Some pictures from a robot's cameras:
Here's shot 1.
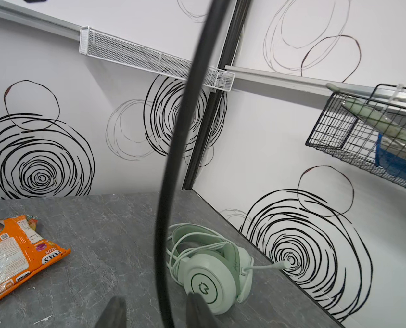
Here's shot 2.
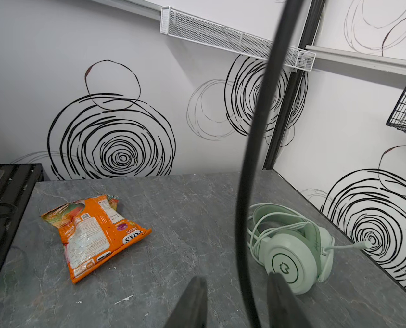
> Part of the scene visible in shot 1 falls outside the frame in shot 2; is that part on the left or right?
right
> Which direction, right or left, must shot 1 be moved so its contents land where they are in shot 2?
right
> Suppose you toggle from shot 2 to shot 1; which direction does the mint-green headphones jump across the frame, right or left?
left
